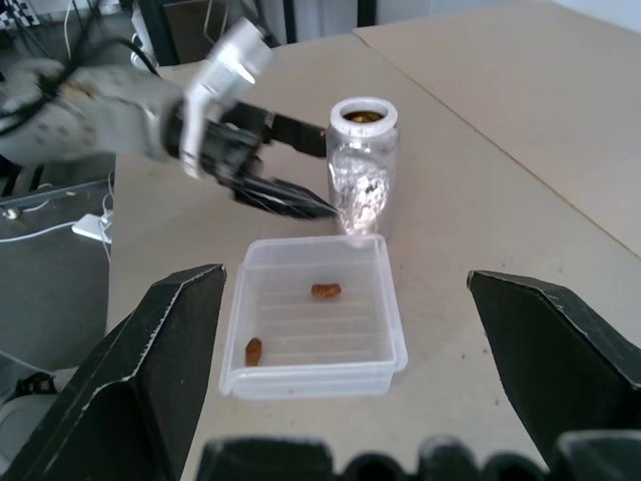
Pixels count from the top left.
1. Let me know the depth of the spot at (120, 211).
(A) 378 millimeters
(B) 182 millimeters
A
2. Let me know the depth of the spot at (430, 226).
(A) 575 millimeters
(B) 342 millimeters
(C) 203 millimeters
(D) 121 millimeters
B
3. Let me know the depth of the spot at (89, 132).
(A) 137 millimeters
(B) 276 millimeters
B
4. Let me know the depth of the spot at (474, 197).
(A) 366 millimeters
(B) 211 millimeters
A
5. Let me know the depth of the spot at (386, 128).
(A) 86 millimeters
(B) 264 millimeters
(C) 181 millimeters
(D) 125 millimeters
B
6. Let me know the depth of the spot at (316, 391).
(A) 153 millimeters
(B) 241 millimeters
B
